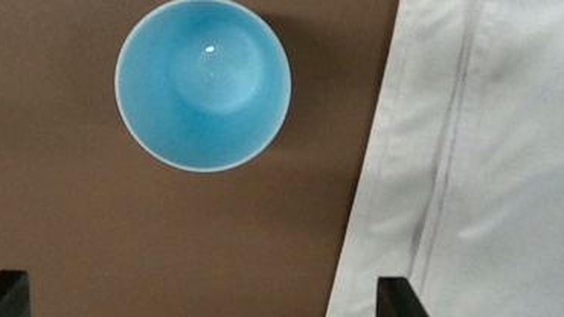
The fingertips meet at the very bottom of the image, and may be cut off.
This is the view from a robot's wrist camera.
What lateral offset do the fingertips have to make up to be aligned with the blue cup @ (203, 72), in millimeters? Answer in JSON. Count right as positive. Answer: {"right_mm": -11}
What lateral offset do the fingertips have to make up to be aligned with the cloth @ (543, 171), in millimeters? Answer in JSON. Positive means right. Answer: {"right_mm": 182}
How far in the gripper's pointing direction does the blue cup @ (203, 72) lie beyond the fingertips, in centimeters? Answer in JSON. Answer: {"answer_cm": 17.9}
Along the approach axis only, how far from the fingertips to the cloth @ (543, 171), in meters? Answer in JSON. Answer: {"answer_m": 0.171}
